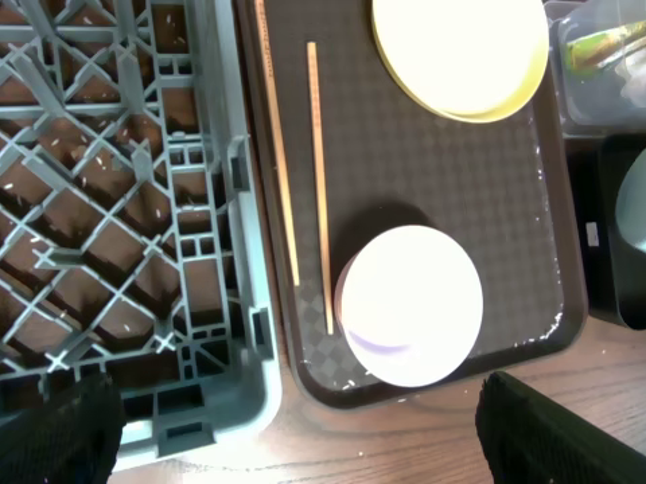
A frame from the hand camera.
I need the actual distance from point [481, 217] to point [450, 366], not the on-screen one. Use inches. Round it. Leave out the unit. 6
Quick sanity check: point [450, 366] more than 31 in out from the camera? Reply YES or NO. NO.
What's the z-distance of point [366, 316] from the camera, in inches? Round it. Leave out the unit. 14
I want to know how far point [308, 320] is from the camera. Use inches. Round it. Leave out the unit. 14
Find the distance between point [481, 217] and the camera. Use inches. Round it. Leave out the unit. 16
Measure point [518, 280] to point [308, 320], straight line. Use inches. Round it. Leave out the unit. 8
